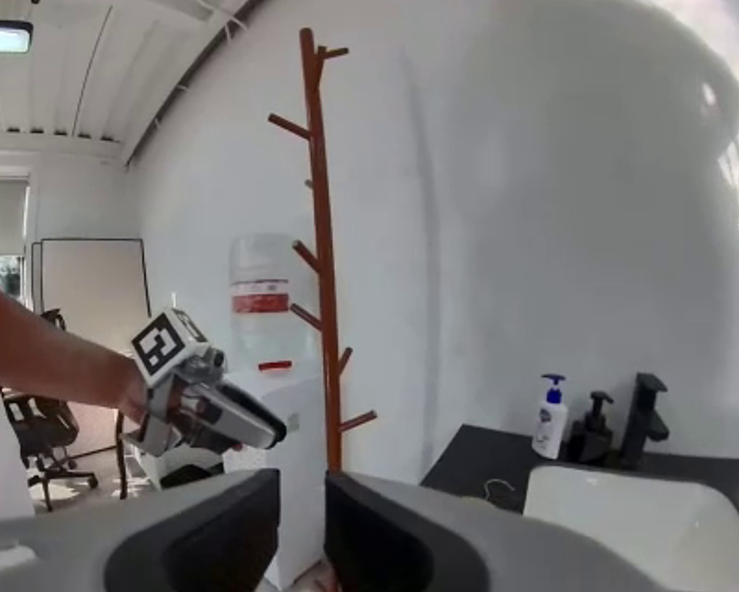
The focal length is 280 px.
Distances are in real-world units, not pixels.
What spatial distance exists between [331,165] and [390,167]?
223mm

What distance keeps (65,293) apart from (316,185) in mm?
2405

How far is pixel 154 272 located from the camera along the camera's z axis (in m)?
1.867

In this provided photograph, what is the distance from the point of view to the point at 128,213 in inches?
82.99

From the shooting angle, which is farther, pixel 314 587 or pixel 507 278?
pixel 314 587

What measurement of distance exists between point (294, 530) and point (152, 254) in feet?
7.416

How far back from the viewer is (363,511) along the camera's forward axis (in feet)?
0.241

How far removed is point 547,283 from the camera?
23.91 inches

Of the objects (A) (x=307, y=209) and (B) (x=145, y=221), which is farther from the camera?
(B) (x=145, y=221)

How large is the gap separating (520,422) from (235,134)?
1606 millimetres

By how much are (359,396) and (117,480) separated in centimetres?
175.9

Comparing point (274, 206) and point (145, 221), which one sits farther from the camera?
point (145, 221)

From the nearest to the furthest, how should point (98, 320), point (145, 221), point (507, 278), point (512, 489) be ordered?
point (512, 489), point (507, 278), point (98, 320), point (145, 221)

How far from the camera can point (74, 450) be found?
120.3 centimetres

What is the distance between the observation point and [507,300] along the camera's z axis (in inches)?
25.74

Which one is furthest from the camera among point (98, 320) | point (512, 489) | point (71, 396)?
point (98, 320)

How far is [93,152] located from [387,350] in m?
3.344

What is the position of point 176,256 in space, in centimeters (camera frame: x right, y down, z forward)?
(-126.8, -30.0, 158.8)

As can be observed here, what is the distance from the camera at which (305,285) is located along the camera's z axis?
2.964 feet

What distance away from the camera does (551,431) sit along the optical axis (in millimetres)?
502

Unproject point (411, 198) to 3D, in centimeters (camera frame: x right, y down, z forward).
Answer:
(11.8, -26.4, 77.2)

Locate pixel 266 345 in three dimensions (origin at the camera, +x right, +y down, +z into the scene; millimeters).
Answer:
(-316, 151, 821)

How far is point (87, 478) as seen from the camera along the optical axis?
952mm
